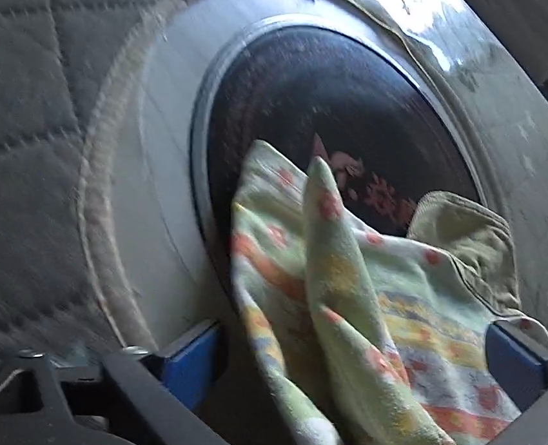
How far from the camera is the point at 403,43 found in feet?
1.085

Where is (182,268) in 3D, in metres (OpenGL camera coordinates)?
(-0.033, -0.017, -0.171)

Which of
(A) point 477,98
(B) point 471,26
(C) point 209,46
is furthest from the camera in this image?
(B) point 471,26

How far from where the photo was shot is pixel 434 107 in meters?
0.330

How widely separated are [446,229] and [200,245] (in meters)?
0.157

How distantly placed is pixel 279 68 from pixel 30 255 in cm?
15.8

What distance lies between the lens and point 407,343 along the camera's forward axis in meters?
0.196

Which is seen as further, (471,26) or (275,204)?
(471,26)

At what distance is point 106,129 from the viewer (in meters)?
0.166

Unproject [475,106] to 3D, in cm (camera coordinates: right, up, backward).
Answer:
(17.1, 10.0, -37.6)

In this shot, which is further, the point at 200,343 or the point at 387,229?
the point at 387,229

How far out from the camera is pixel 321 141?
0.242m

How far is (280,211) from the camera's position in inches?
7.62

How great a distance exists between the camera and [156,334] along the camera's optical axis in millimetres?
155

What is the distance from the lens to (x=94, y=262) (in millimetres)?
149

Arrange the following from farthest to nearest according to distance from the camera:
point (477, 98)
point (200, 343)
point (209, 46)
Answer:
point (477, 98), point (209, 46), point (200, 343)

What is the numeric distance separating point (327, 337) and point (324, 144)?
118 mm

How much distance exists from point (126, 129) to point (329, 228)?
8.4cm

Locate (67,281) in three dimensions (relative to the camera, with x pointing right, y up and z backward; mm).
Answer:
(-66, -19, -141)

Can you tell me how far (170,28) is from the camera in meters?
0.202

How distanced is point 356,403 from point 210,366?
0.049m

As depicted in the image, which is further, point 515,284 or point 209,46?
point 515,284

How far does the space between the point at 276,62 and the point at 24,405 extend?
20.4 cm
